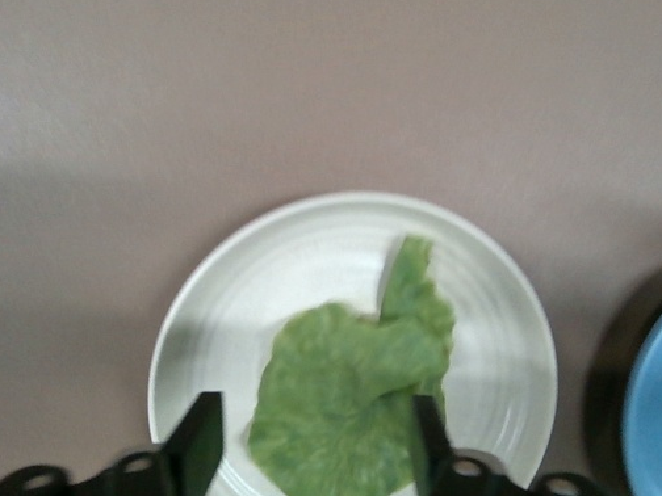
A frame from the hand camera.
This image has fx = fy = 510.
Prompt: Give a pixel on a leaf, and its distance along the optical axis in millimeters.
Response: (344,407), 259 mm

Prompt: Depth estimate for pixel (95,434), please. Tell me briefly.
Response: Looks like 262 mm.

